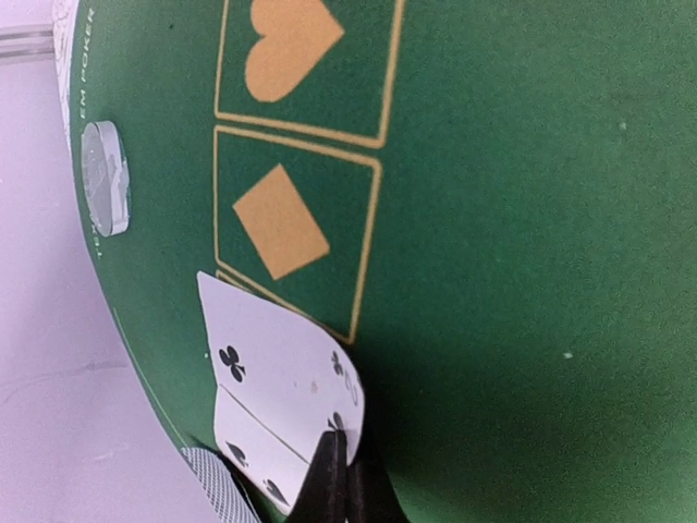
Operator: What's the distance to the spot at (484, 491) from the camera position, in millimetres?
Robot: About 73 mm
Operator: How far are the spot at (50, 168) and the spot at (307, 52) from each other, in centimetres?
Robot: About 35 cm
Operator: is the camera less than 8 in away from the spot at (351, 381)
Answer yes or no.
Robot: Yes
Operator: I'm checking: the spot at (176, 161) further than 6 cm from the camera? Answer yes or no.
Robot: Yes
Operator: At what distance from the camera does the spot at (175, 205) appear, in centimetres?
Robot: About 12 cm
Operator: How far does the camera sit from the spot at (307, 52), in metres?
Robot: About 0.07 m
